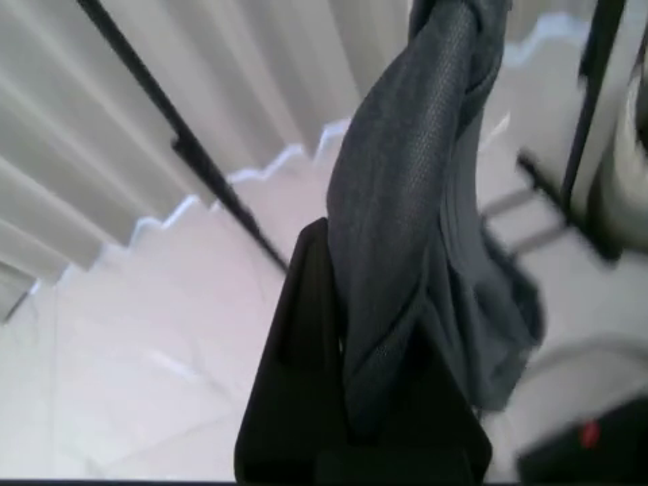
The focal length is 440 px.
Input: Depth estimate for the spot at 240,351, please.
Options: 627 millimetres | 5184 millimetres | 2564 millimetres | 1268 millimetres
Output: 1268 millimetres
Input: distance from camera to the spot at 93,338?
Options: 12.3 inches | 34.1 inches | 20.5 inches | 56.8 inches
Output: 56.8 inches
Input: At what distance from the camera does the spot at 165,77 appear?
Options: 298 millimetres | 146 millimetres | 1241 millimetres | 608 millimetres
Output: 1241 millimetres
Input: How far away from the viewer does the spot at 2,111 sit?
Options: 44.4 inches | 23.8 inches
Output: 44.4 inches
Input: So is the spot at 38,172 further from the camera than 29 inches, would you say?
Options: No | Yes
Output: Yes
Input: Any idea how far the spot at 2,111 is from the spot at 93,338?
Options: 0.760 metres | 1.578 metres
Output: 0.760 metres
